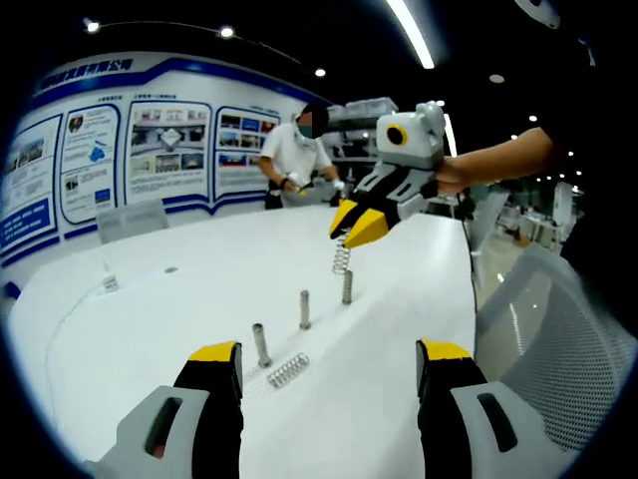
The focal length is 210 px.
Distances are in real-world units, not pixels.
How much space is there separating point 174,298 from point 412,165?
1.437ft

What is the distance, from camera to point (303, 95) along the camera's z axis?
267.9cm

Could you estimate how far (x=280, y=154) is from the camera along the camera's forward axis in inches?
55.04

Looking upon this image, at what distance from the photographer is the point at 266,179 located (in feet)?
8.520

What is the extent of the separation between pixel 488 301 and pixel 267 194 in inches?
61.61

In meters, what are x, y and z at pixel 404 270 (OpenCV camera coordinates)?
(0.191, 0.064, 0.486)

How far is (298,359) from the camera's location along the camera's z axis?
21.7cm

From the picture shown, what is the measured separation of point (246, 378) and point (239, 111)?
266.2 cm

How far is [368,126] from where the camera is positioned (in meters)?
2.470

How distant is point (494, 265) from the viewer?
2384mm

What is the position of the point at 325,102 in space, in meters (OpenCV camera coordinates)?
(0.001, -2.494, 3.112)

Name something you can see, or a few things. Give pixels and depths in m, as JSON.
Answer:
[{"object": "loose spring", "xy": [288, 369], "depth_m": 0.200}]

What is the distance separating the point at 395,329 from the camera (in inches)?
10.99

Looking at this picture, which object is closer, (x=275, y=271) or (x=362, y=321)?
(x=362, y=321)

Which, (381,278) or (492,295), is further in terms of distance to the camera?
(381,278)

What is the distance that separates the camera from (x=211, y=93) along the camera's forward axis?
1.634 metres

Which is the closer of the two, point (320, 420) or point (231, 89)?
point (320, 420)

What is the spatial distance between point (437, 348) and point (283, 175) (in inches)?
59.20
